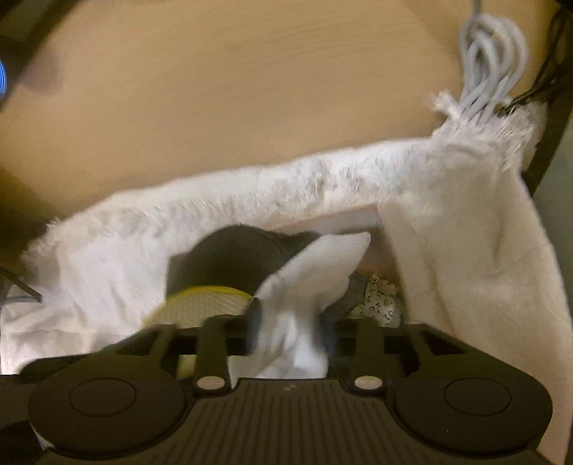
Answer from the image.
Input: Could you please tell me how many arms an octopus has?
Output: An octopus has eight arms.
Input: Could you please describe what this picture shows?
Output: A close-up view shows two black gripper fingers near a crumpled piece of white material, with dark objects, pale fabric and a tan surface around it.
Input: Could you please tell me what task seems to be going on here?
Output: Handling a piece of white material
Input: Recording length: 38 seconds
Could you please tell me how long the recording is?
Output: The recording is 38 seconds long.
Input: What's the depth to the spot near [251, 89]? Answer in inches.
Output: 6.9 inches
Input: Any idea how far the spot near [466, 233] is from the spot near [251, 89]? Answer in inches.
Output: 8.4 inches
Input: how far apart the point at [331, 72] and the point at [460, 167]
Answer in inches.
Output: 4.9 inches
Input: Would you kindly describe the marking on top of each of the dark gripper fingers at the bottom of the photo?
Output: An oval outline
